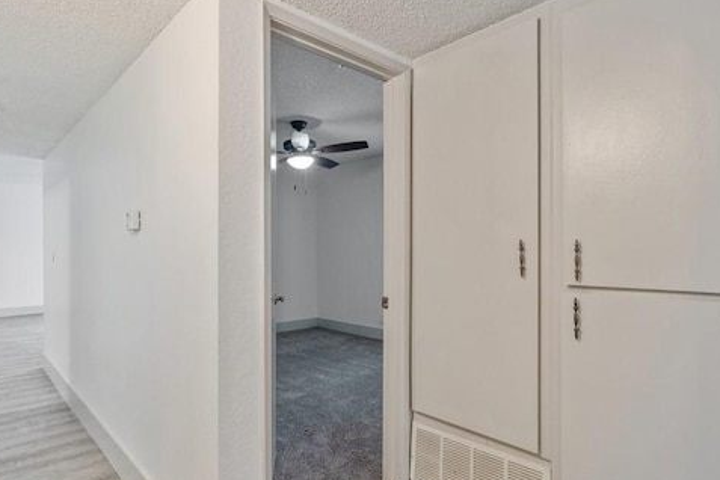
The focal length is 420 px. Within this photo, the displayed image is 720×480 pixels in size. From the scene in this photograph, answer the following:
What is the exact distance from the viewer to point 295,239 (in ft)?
21.6

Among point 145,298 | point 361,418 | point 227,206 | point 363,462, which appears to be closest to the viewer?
point 227,206

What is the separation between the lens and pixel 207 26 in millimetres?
1524

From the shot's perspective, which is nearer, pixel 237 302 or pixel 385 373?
pixel 237 302

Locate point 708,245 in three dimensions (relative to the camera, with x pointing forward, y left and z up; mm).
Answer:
(1431, -1070, -23)

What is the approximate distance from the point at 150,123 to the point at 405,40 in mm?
1266

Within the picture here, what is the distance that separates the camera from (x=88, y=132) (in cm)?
284

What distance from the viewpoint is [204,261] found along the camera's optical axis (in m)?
1.50

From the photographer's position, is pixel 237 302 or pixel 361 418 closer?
pixel 237 302

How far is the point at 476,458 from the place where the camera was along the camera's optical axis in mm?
1930

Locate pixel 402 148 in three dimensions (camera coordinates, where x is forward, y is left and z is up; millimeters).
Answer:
(2212, -202, 459)

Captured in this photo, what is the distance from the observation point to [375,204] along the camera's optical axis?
19.9ft

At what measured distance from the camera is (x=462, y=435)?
199 cm

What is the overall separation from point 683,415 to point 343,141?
152 inches

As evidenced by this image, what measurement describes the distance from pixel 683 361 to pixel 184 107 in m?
1.99

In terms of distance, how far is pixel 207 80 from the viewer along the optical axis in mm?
1515

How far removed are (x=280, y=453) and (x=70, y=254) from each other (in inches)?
91.5

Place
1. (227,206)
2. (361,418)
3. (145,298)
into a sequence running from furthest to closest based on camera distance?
1. (361,418)
2. (145,298)
3. (227,206)

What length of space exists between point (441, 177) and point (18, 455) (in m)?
2.97

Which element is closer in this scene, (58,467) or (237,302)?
(237,302)

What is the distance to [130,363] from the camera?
2096 mm

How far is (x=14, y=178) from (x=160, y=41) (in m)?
6.12

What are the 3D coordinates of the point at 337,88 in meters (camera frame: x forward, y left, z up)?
(3.08, 0.18, 1.08)
